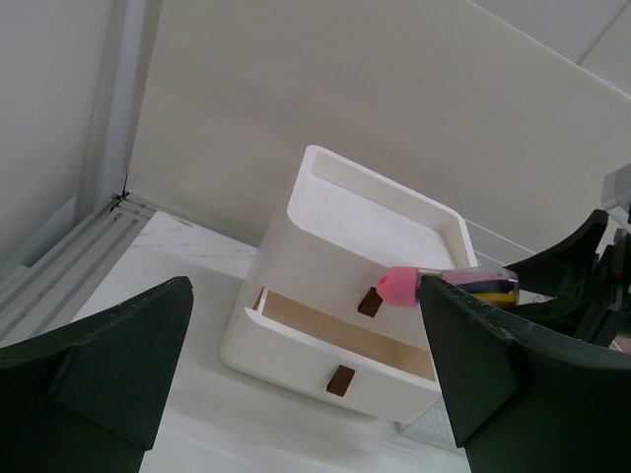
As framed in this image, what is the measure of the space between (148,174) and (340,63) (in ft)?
1.362

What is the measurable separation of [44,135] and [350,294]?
50.6 centimetres

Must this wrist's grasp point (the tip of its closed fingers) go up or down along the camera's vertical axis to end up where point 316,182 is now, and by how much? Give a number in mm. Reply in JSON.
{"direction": "up", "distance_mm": 100}

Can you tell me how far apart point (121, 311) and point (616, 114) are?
2.657 feet

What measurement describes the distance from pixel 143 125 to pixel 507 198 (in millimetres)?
688

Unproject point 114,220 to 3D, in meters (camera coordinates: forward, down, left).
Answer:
(0.698, -0.040, 0.370)

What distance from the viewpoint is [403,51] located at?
0.605 m

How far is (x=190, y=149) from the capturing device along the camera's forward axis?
2.323ft

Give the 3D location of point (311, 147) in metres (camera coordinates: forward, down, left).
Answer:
(0.547, -0.135, 0.010)

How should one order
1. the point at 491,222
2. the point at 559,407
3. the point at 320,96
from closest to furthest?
the point at 559,407
the point at 320,96
the point at 491,222

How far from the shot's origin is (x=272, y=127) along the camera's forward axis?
680 mm

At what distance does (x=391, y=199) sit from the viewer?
0.580 m

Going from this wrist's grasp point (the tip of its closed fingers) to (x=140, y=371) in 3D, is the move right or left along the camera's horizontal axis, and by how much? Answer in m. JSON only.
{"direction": "left", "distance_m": 0.044}

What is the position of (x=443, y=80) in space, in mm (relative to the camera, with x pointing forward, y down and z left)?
(626, -264, -204)

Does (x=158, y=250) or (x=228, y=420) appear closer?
(x=228, y=420)

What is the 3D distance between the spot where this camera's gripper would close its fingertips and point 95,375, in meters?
0.078

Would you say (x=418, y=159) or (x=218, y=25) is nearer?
(x=218, y=25)

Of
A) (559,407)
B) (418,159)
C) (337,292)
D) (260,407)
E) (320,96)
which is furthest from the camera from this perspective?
(418,159)

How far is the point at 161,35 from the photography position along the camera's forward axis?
61.1 centimetres

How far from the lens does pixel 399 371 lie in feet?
1.474

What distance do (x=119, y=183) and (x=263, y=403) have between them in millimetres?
531

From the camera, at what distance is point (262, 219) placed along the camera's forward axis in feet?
2.561

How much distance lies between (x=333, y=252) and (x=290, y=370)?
147mm

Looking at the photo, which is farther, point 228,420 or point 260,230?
point 260,230

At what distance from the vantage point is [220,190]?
0.751 metres

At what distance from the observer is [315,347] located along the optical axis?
0.423 m

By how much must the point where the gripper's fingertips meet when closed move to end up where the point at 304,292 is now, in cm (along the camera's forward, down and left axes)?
(30.5, 4.3, 1.1)
